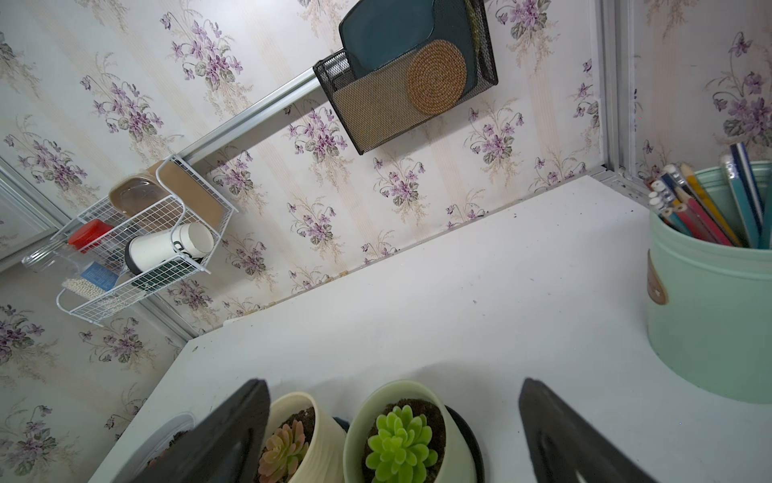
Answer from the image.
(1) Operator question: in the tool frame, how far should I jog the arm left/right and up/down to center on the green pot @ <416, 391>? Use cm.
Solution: Shift 2.6 cm to the right and 15.4 cm down.
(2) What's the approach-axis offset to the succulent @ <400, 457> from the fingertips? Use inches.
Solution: 2.5 in or so.
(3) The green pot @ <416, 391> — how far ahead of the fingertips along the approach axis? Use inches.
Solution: Roughly 4.5 in ahead of the tips.
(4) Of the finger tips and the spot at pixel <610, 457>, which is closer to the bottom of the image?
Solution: The spot at pixel <610, 457> is closer to the bottom edge than the finger tips.
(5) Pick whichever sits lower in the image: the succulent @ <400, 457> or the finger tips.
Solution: The succulent @ <400, 457> is lower in the image.
